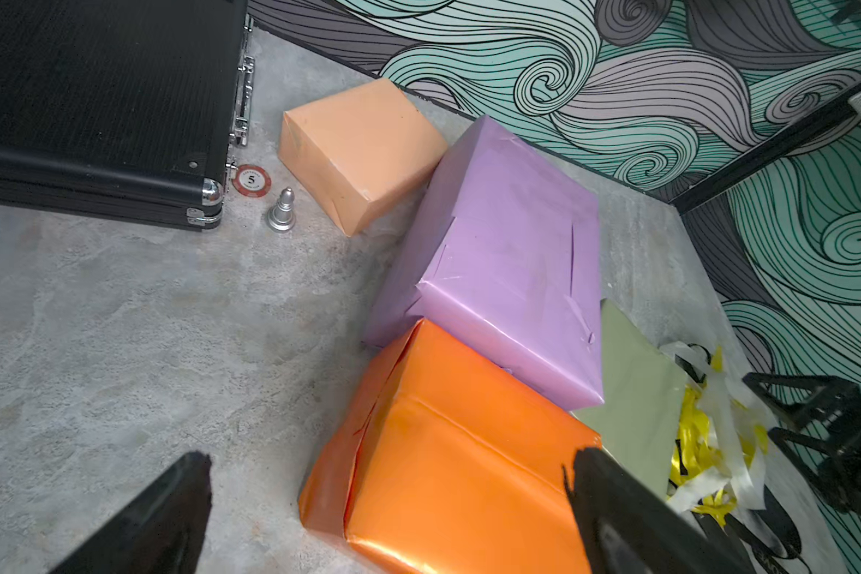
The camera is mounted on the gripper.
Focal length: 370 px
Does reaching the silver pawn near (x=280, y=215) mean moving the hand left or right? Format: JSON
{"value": "left"}

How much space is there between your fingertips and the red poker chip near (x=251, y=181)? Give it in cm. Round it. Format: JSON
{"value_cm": 34}

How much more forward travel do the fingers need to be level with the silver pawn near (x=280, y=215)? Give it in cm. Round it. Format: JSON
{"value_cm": 27}

